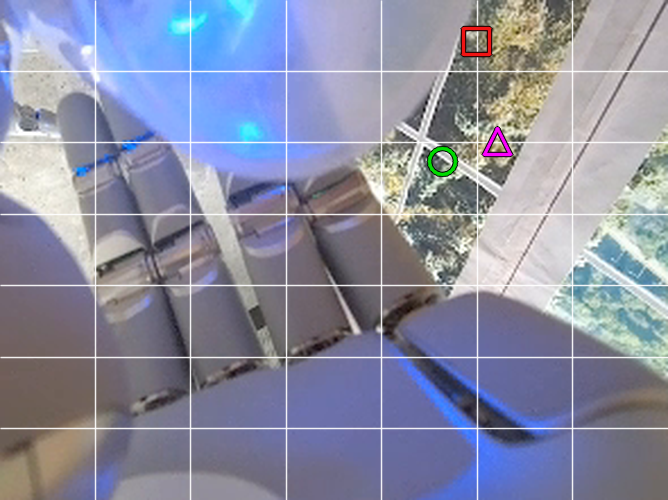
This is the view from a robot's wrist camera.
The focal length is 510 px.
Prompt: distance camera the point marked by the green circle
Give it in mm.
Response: 654

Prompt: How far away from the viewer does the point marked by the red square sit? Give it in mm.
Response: 575

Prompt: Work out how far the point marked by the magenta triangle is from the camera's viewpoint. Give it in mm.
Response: 594

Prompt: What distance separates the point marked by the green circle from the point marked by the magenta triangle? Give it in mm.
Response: 74

